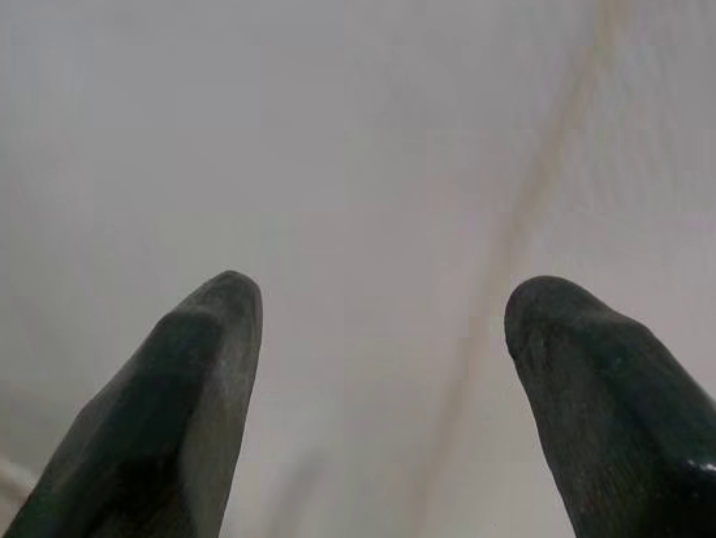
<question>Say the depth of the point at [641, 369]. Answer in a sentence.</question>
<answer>The distance between the lens and the point at [641, 369] is 6.8 cm.</answer>
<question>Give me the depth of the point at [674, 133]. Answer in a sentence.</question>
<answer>Along the camera's viewing axis, the point at [674, 133] is 13.8 cm out.</answer>
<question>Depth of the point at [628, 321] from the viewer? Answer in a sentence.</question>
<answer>The point at [628, 321] has a depth from the camera of 7.8 cm.</answer>
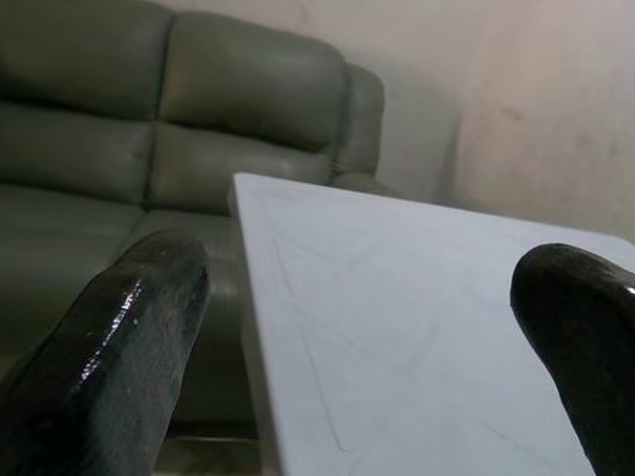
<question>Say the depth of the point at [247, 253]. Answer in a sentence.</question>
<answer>The distance between the lens and the point at [247, 253] is 49.0 cm.</answer>
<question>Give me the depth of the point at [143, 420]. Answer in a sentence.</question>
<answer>Along the camera's viewing axis, the point at [143, 420] is 7.3 cm out.</answer>
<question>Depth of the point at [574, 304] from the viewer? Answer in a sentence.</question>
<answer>The point at [574, 304] has a depth from the camera of 8.2 cm.</answer>
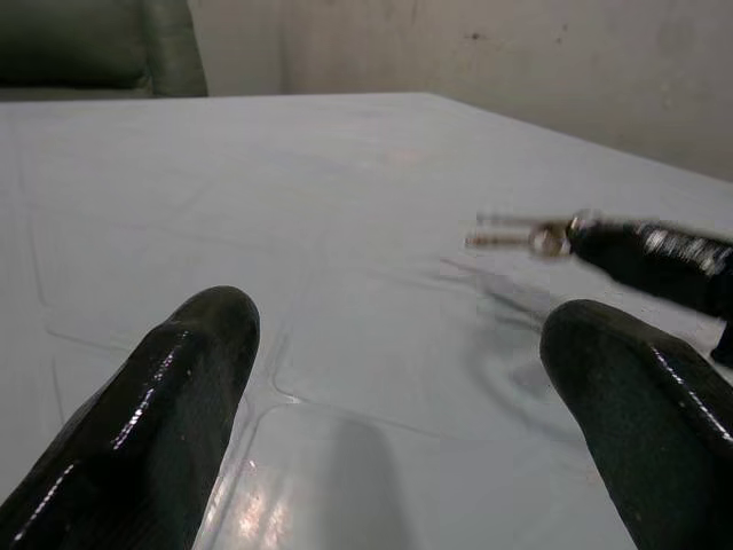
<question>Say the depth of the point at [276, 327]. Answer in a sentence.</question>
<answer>The distance between the lens and the point at [276, 327] is 22.4 cm.</answer>
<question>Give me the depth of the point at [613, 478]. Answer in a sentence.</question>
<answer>Along the camera's viewing axis, the point at [613, 478] is 8.0 cm out.</answer>
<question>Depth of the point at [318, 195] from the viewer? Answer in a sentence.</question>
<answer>The point at [318, 195] has a depth from the camera of 39.0 cm.</answer>
